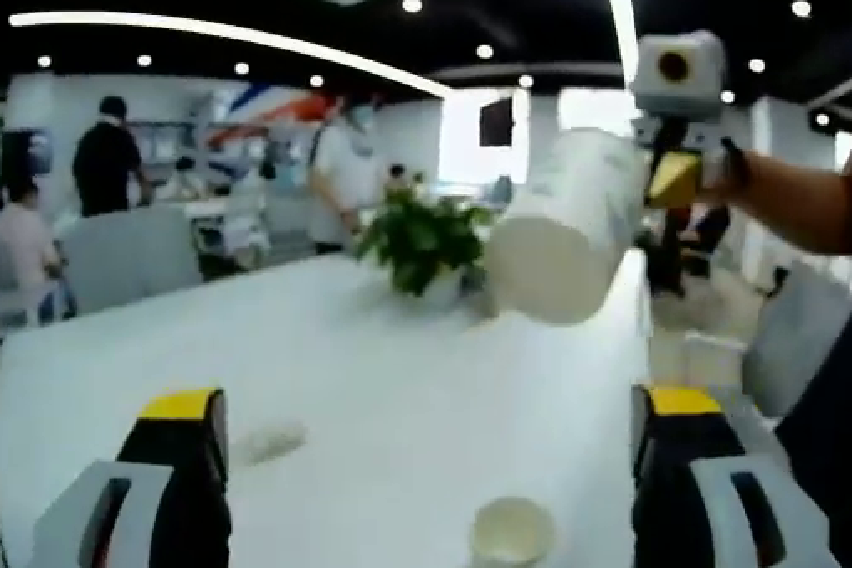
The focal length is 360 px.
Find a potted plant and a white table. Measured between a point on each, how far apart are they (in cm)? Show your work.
Potted plant: pixel (424, 238), depth ≈ 79.3 cm
White table: pixel (183, 347), depth ≈ 61.2 cm
Gap across the image ≈ 56.1 cm
Depth gap = 79.3 - 61.2 = 18.1 cm
Straight-line distance = √(gap across the image² + depth gap²) = √(56.1² + 18.1²) = 58.9 cm
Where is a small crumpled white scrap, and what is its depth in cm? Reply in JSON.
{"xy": [275, 439], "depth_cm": 41.6}
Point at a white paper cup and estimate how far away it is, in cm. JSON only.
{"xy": [568, 227], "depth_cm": 11.7}
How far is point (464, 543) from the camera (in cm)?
27.5
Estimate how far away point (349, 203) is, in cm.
161.2
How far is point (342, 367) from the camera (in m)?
0.63
